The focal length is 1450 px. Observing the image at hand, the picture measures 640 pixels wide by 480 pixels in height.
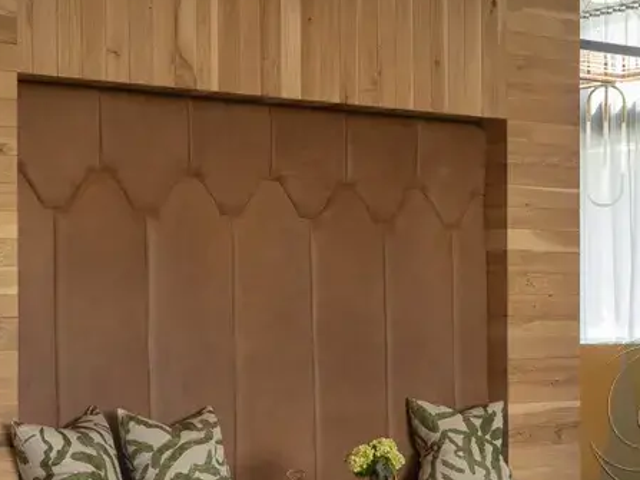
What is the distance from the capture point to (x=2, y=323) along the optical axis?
550 cm

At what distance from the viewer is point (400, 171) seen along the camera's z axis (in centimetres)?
701

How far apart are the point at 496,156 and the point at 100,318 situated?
232cm

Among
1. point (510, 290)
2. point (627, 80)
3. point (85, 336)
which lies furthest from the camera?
point (627, 80)

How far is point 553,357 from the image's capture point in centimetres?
736

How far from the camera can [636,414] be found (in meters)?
8.30

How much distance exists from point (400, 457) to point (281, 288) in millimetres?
1232

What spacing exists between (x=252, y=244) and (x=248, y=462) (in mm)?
962

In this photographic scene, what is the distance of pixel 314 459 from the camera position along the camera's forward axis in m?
6.61

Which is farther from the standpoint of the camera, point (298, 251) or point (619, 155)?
point (619, 155)

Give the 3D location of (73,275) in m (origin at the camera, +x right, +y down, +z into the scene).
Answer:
(-1.01, 0.15, 5.90)

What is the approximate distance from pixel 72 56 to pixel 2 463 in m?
1.61

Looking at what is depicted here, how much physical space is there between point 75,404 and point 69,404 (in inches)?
1.1

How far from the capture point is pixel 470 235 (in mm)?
7260

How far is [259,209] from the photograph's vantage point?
652cm

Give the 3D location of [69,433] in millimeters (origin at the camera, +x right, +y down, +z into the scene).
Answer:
(-974, 752, 5605)

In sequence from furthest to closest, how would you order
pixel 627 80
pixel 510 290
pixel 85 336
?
pixel 627 80, pixel 510 290, pixel 85 336

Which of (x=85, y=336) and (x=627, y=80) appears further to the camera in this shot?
(x=627, y=80)

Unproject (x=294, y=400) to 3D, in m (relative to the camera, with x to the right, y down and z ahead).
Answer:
(-0.12, 0.72, 6.57)

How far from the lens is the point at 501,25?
23.6 ft

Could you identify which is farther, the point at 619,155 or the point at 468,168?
the point at 619,155

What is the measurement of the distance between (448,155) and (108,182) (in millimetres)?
1922

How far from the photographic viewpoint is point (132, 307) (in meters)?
6.08
